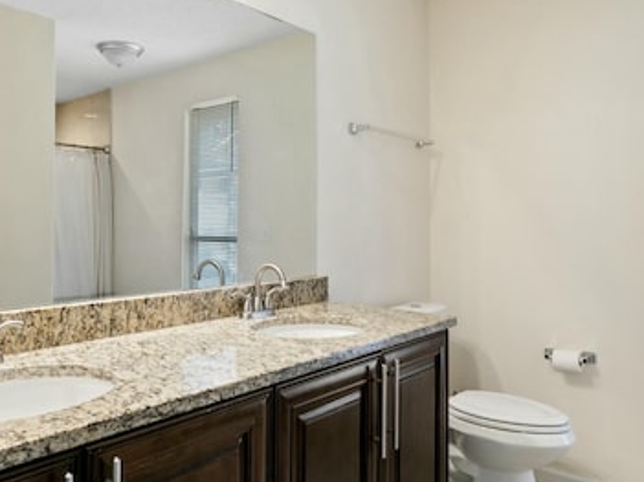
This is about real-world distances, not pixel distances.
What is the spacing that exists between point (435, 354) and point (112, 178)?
1185 millimetres

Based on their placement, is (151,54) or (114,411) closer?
(114,411)

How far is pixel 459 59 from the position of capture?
3148 millimetres

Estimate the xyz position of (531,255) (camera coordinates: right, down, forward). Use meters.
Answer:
(0.98, 0.07, 2.95)

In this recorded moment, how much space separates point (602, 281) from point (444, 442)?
1208 millimetres

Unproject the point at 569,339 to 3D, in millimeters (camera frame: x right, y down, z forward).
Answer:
(1119, 454, 2862)

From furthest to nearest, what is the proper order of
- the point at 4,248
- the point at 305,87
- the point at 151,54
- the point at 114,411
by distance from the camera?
the point at 305,87 → the point at 151,54 → the point at 4,248 → the point at 114,411

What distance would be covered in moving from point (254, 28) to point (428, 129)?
1.37 meters

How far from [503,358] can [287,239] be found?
4.51ft

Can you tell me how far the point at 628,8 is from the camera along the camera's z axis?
2702 millimetres

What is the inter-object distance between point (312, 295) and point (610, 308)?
1.35 meters

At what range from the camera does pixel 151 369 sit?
126 centimetres

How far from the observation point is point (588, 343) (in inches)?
111

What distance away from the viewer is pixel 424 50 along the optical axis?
126 inches

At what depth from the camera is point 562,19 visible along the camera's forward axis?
2858 mm

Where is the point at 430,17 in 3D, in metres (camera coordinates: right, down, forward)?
(0.57, -1.20, 3.24)

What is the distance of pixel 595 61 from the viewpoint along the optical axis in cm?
278

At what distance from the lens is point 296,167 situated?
235 centimetres

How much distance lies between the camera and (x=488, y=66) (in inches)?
120

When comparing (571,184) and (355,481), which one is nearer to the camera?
(355,481)

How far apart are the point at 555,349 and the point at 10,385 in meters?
2.40

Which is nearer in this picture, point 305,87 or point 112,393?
point 112,393

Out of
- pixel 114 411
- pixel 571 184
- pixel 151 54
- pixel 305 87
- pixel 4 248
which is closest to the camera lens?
pixel 114 411
